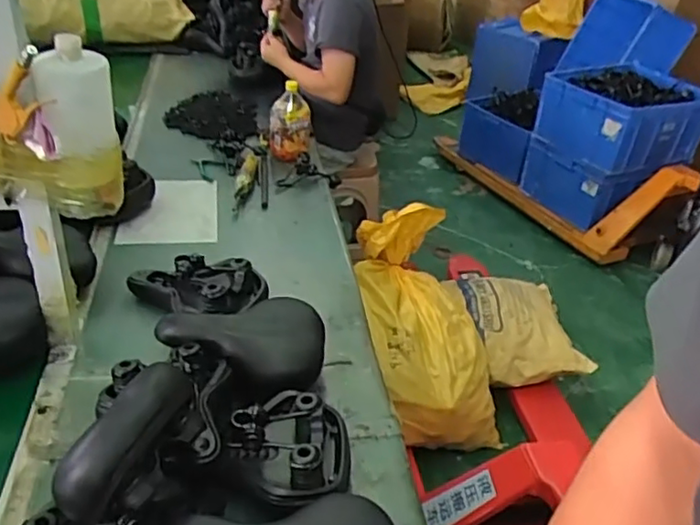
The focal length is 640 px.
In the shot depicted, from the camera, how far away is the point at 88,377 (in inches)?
39.02

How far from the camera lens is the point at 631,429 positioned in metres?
0.414

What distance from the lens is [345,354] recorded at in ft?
3.549

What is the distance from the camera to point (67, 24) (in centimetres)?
239.2

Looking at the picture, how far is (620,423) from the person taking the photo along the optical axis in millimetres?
422

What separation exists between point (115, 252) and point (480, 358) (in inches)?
40.03

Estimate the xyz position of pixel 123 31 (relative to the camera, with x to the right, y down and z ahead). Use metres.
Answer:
(-0.846, -0.865, 2.387)

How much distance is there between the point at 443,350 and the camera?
172.3 cm

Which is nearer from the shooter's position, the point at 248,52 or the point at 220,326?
the point at 220,326

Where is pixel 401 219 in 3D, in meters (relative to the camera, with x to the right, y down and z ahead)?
(0.152, -0.129, 1.894)

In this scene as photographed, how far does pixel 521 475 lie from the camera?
133.5 cm

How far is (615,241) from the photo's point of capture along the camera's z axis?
2.736 metres

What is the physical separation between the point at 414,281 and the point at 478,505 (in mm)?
721

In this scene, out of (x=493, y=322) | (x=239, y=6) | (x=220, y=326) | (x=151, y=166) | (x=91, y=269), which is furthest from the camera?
(x=239, y=6)

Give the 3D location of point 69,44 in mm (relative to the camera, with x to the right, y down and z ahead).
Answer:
(-367, -285, 833)

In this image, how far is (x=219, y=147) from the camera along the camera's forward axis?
1696mm

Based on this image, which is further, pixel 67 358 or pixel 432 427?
pixel 432 427

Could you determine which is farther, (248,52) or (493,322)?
(248,52)

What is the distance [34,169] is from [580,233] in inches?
94.18

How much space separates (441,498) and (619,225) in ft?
5.740

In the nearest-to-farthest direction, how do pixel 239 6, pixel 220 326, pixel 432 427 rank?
pixel 220 326 < pixel 432 427 < pixel 239 6

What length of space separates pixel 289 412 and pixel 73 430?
1.016 feet

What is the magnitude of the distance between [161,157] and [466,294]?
101.8 cm
